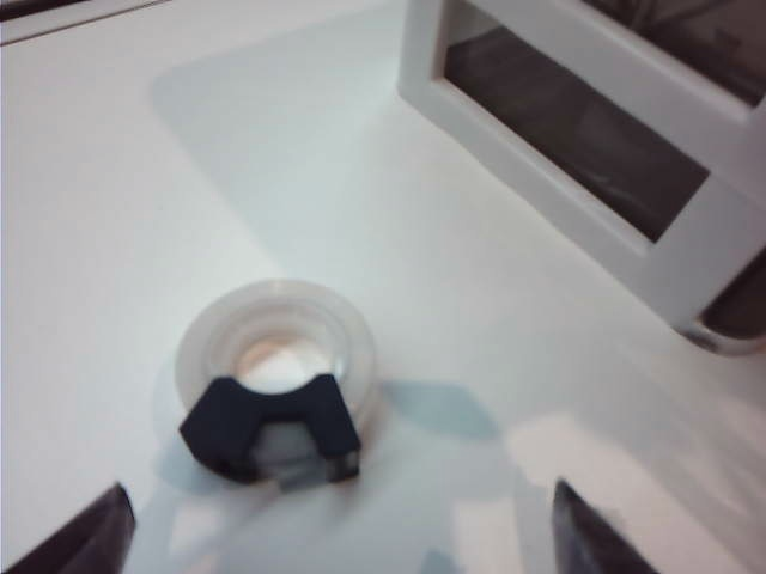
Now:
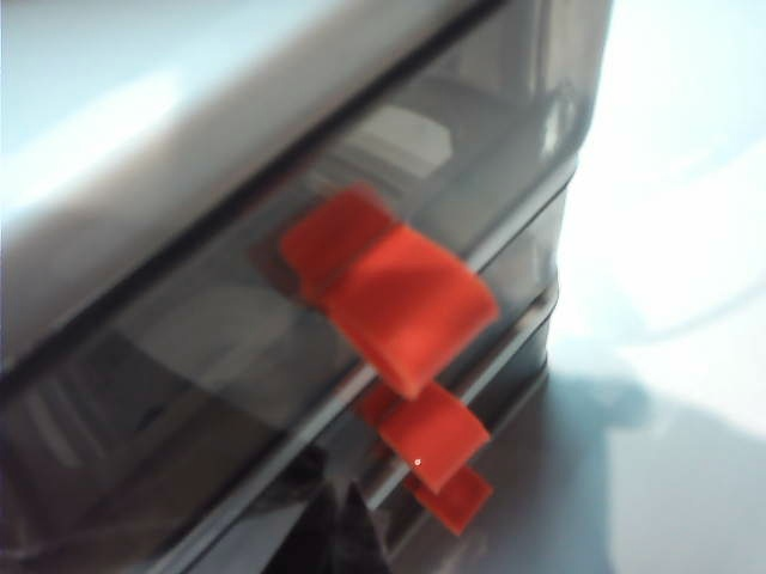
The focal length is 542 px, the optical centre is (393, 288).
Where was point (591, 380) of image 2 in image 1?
out of view
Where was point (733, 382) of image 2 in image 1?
out of view
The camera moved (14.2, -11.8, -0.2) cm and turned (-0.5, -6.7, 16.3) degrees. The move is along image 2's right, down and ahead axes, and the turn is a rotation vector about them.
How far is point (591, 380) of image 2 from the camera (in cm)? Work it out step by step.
Same point in image 1: out of view, so can't triangulate
Depth by eye ≈ 18.4 cm
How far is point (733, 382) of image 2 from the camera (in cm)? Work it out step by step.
Same point in image 1: out of view, so can't triangulate
Depth by eye ≈ 17.6 cm
